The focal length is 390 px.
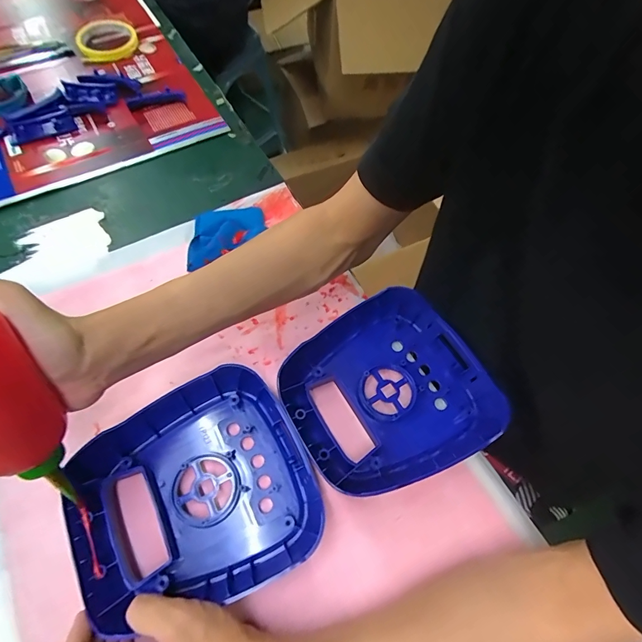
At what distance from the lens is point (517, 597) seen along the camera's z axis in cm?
26.0

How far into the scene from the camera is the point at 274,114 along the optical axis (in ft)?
4.472

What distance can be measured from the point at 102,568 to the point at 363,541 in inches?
7.87

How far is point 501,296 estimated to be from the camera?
13.15 inches

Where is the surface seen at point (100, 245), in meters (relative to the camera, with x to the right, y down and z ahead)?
(-0.254, -0.087, 0.445)

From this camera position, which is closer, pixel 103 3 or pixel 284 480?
pixel 284 480

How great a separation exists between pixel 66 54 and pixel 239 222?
42.7cm

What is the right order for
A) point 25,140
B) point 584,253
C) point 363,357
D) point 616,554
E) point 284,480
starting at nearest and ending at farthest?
point 616,554, point 584,253, point 284,480, point 363,357, point 25,140

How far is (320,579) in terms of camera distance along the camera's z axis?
307mm

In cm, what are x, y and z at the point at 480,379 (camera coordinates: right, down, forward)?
(15.1, 5.6, 36.5)

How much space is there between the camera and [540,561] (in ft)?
0.891

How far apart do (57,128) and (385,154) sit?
472 mm

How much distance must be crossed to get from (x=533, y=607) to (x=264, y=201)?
1.522ft

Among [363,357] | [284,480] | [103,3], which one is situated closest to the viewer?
[284,480]

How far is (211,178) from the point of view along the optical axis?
1.654 feet

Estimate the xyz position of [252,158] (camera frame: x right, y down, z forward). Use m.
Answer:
(-0.094, -0.222, 0.525)

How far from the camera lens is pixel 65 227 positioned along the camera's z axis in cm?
45.0

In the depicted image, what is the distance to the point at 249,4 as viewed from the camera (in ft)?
3.812

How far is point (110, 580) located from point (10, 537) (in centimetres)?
10.1

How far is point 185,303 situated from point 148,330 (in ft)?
0.109

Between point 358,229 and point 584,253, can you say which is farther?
point 358,229

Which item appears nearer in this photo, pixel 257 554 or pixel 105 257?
pixel 257 554

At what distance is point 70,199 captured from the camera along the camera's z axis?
1.575 feet
